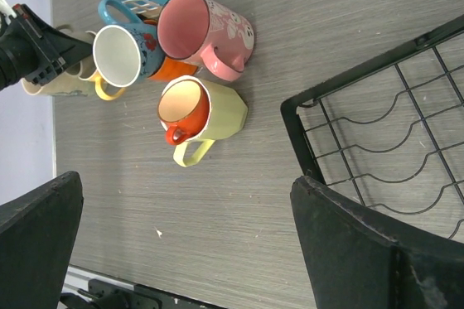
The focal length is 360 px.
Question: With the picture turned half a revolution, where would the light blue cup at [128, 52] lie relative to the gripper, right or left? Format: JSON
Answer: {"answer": "right"}

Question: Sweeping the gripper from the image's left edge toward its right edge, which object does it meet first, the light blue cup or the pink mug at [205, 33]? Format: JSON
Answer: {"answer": "the light blue cup"}

